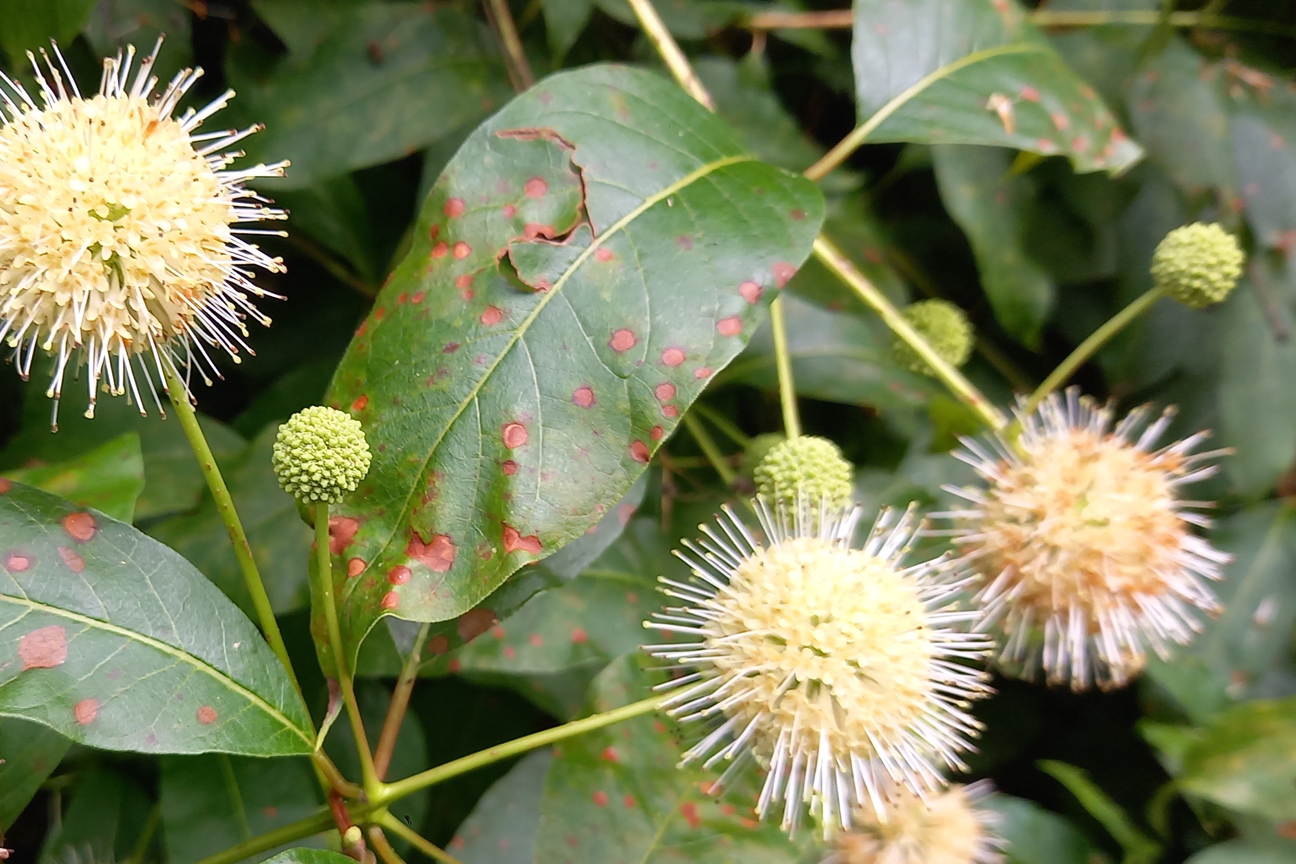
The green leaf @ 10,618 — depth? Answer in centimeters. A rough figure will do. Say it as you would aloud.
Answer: thirteen centimetres
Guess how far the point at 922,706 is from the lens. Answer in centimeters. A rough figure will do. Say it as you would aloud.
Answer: fifteen centimetres
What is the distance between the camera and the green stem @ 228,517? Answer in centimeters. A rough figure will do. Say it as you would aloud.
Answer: thirteen centimetres
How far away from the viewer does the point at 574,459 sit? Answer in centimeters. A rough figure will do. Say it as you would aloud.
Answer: thirteen centimetres
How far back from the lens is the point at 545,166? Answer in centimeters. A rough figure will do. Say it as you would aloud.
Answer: fourteen centimetres
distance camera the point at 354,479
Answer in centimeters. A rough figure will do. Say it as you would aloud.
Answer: thirteen centimetres
